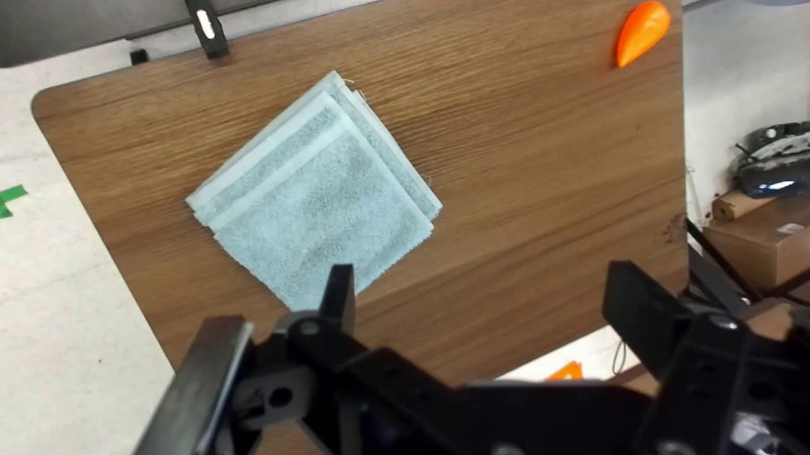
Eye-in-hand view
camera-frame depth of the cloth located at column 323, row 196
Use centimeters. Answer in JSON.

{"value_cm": 43.6}

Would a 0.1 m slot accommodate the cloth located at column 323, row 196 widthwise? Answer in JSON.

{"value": false}

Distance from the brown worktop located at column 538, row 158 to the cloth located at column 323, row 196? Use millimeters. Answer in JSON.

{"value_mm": 232}

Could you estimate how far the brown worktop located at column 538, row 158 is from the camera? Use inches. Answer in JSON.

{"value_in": 19.6}

